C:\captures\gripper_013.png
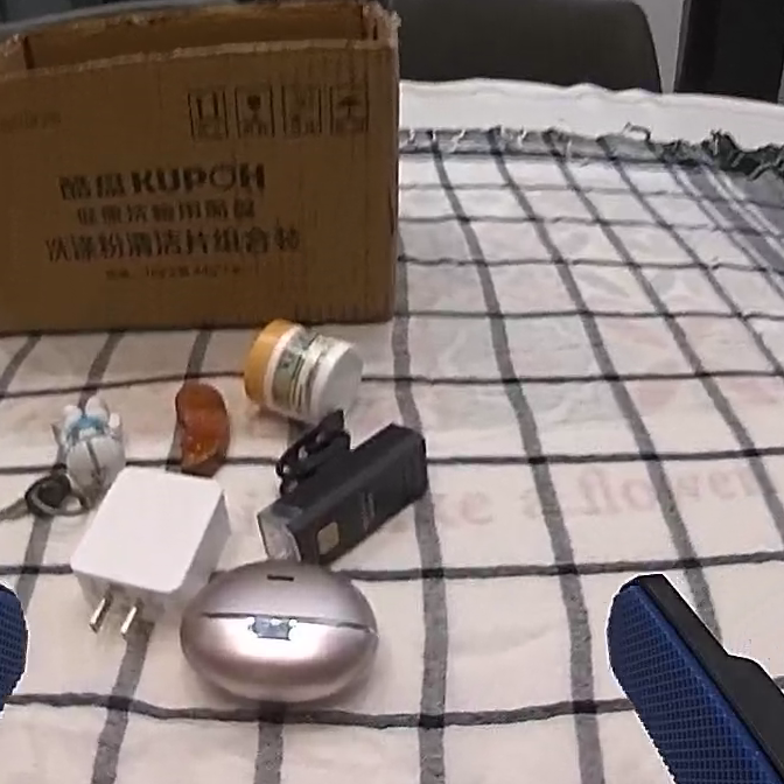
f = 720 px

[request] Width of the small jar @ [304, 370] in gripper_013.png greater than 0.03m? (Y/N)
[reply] Y
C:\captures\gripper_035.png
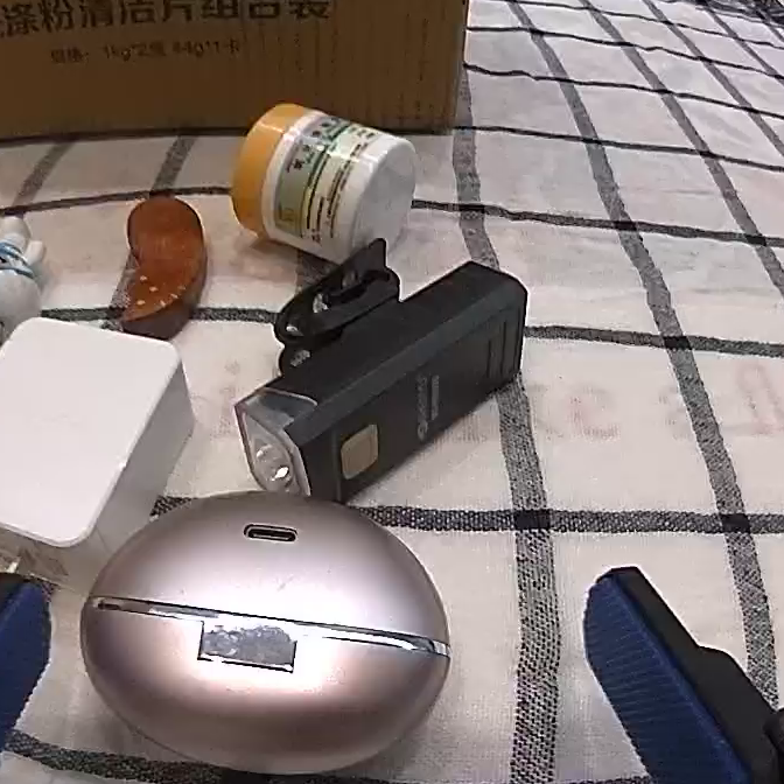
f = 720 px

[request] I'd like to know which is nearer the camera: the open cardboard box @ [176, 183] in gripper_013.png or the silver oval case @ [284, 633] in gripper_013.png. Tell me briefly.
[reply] The silver oval case is closer to the camera.
